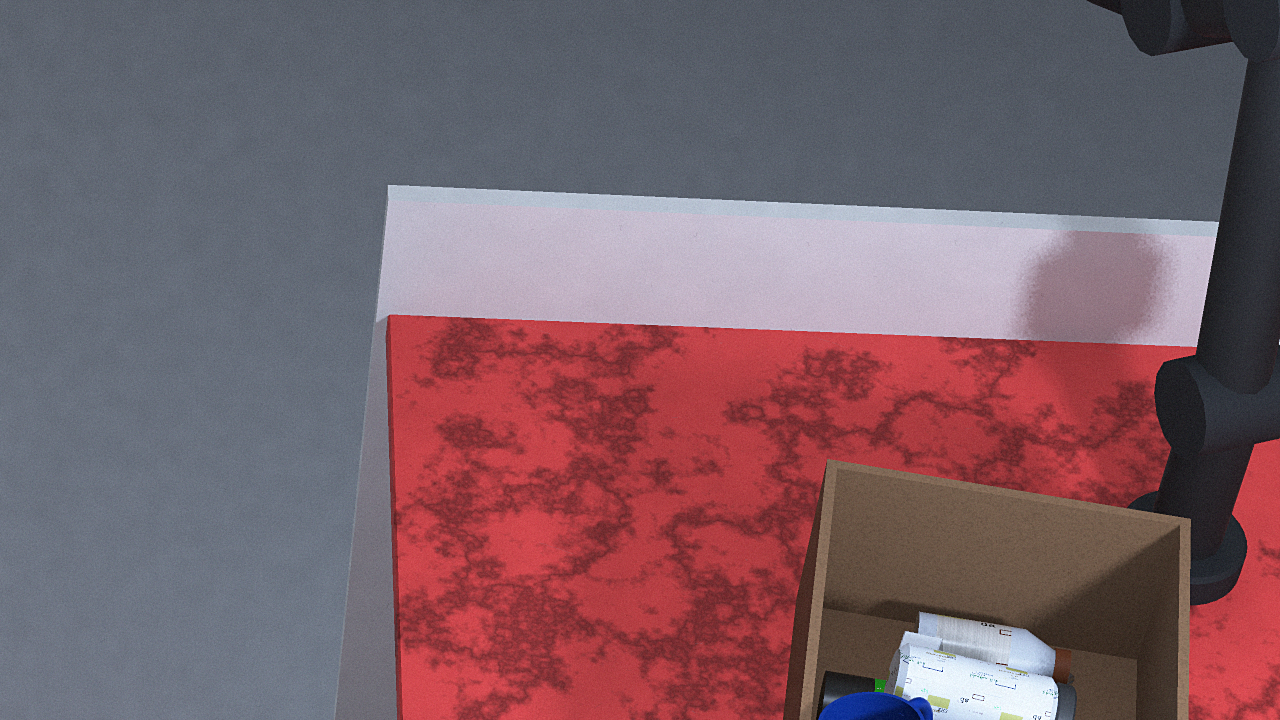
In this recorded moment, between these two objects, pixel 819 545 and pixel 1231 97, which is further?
pixel 1231 97

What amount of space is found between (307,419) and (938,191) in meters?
0.91

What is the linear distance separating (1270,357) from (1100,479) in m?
0.29

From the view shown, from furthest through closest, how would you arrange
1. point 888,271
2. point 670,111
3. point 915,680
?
point 670,111 > point 888,271 > point 915,680

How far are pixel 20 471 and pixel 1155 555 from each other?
1614 mm

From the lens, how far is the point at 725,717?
3.20 metres

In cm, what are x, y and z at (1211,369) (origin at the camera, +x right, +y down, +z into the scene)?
(46.8, 0.8, 320.4)

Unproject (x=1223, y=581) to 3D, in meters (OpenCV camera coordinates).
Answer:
(0.498, 0.189, 3.338)

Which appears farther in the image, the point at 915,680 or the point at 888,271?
the point at 888,271

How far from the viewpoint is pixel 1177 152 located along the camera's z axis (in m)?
5.01

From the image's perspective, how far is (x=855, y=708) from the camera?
2998 millimetres

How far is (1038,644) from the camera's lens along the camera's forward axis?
3.23 m

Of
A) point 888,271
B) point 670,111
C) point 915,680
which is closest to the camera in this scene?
point 915,680

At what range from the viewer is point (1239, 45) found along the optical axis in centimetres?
303.4

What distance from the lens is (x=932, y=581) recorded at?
3.26 meters

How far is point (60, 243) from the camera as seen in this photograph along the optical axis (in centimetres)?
464.3

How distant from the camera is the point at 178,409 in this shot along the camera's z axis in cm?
447.1

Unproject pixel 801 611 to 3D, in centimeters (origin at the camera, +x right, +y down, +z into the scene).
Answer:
(13.2, 20.5, 319.3)

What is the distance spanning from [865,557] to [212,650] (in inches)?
46.43

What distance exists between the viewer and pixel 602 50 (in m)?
5.02

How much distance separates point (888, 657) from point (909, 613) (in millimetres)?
47

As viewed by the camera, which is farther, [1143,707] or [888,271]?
[888,271]

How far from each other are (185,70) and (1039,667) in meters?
2.00
